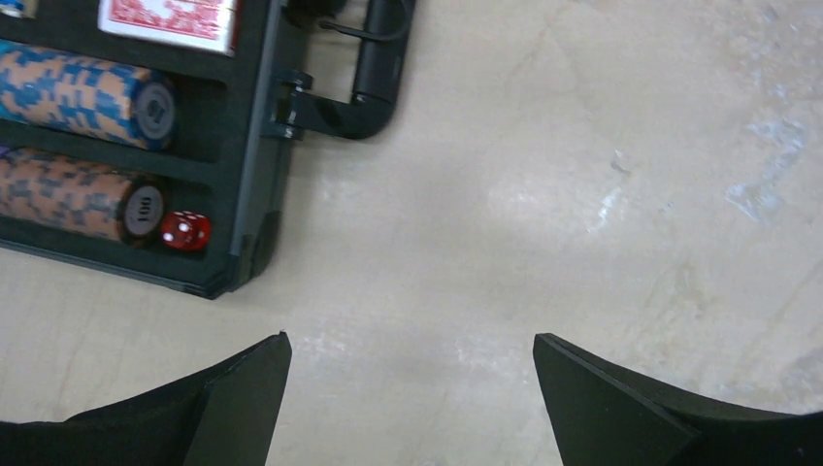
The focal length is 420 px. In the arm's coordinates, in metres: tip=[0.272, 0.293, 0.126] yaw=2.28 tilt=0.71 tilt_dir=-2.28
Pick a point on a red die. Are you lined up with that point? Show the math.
Red die: pixel (186, 225)
Where the gripper would land if it went straight down: (437, 290)
Offset right in the image ≈ -0.129 m
Offset up in the image ≈ 0.041 m
Image right, in the arm's axes = (cos(yaw), sin(yaw)) = (cos(2.28), sin(2.28)) = (-0.651, 0.759)
Image up, in the arm's axes = (-sin(yaw), cos(yaw)) = (-0.759, -0.651)
Move = offset right · image right + offset up · image up = -0.129 · (-0.651, 0.759) + 0.041 · (-0.759, -0.651) = (0.053, -0.125) m
New position = tip + move = (0.272, 0.293) + (0.053, -0.125) = (0.325, 0.168) m
Distance to move = √(0.053² + (-0.125)²) = 0.136 m
Lined up (within 0.02 m)? 0.136 ≥ 0.02, so no
